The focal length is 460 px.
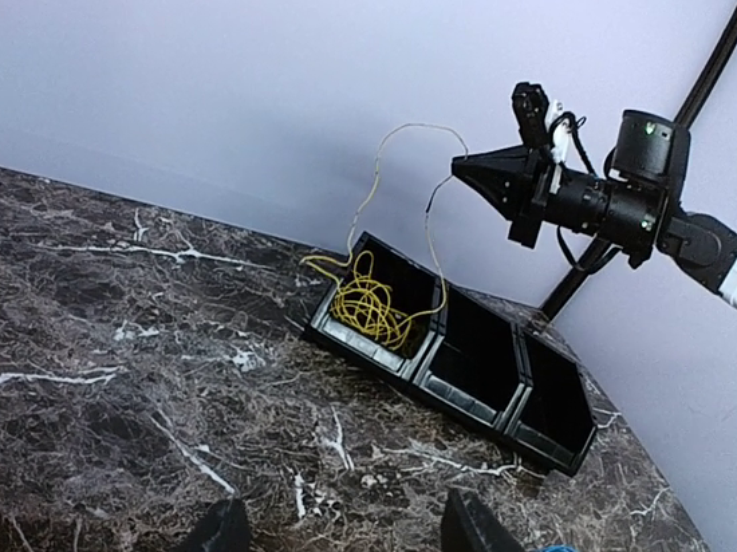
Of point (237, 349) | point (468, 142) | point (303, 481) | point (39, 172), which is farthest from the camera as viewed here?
point (468, 142)

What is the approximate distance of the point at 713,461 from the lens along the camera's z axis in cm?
62.6

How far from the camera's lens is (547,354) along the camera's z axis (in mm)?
598

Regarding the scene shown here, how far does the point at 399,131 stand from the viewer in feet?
2.089

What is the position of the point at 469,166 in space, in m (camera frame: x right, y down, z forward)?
(0.099, -0.106, 0.433)

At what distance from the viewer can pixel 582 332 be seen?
3.122ft

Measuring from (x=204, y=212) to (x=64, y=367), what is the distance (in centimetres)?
35.0

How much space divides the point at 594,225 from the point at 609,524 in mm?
379

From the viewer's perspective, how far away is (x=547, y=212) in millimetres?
403

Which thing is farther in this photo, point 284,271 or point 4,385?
point 284,271

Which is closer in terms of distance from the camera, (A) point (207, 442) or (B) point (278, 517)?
(B) point (278, 517)

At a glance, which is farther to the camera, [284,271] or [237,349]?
[284,271]

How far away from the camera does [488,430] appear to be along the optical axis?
0.468 meters

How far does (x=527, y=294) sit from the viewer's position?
971 millimetres

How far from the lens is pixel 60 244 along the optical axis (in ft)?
1.296

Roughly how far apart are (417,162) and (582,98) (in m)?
0.329

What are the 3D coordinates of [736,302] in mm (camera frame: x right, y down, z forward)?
(332, 23, 323)

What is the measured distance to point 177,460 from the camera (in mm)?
295

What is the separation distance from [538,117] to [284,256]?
37.4 centimetres

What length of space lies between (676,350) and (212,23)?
0.942 m

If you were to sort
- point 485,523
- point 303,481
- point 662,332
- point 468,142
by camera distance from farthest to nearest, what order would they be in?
1. point 662,332
2. point 468,142
3. point 303,481
4. point 485,523

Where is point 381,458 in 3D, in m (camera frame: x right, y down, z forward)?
(0.013, 0.167, 0.400)

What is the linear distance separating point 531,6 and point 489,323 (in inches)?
18.27
